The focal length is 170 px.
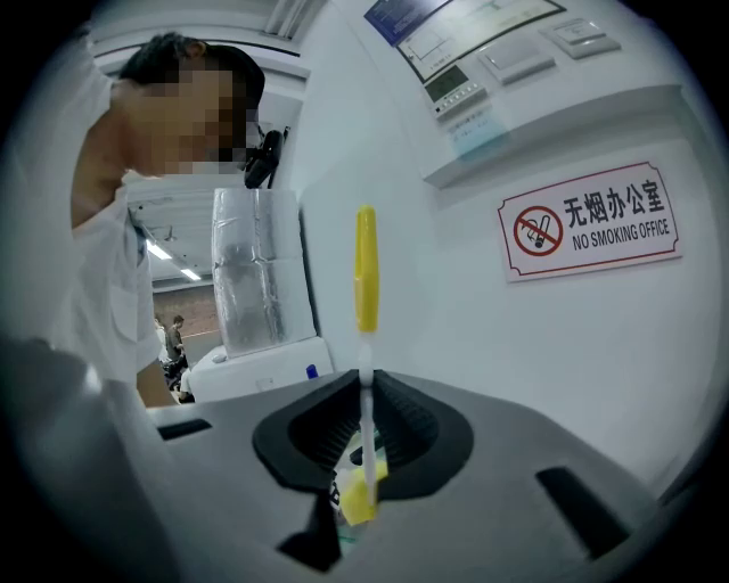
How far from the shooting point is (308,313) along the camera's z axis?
2.288ft

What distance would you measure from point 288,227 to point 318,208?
17.5 cm

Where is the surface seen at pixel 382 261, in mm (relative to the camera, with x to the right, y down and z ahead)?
(36, -61, 398)

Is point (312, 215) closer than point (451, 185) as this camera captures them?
No

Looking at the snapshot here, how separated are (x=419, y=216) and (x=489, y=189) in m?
0.132

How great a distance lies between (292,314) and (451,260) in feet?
2.010

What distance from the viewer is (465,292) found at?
10.13 inches

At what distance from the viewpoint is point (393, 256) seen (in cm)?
36.9

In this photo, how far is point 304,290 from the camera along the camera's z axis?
701 mm

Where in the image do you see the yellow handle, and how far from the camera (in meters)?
(366, 270), 0.117 meters

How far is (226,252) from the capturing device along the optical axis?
0.538m

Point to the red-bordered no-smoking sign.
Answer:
(591, 222)

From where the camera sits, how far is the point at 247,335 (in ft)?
1.809

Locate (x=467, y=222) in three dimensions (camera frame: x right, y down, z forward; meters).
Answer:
(0.159, -0.102, 0.240)

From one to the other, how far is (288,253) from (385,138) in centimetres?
55.3

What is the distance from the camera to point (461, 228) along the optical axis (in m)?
0.248

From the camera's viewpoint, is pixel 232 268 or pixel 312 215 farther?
pixel 312 215

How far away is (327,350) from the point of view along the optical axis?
64.9 centimetres

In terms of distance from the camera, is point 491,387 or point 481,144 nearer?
point 481,144
